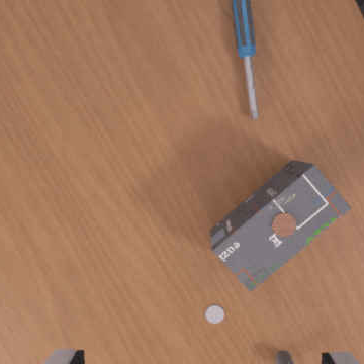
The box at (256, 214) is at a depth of 14.2 in.
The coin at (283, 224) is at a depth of 14.1 in.
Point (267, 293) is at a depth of 17.9 in.
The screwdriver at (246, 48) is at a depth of 16.1 in.
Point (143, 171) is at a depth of 17.6 in.
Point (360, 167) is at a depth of 17.1 in.
